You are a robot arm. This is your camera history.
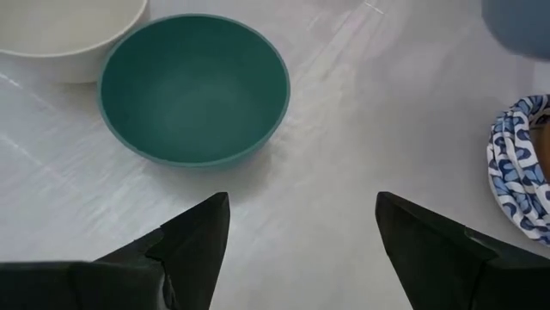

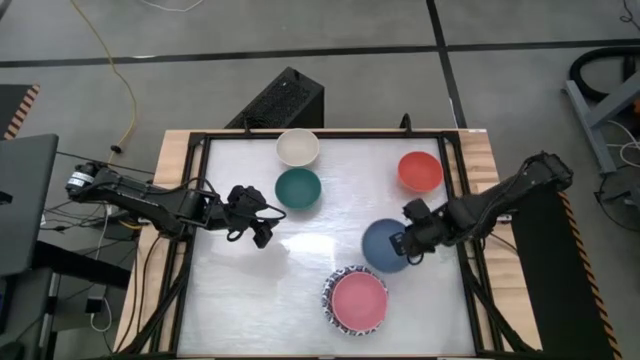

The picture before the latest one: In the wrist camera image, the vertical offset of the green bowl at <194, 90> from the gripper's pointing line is 2.4 cm up.
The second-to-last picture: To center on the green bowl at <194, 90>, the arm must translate left.
